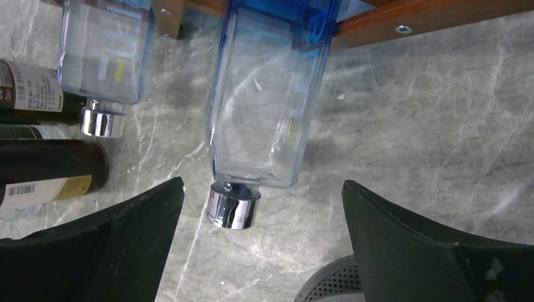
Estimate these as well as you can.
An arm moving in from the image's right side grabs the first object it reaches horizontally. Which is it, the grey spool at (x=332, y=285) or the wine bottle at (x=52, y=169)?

The grey spool

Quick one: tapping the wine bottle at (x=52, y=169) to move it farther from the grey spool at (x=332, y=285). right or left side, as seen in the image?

Right

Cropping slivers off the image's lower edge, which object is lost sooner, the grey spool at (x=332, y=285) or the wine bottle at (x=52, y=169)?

The grey spool

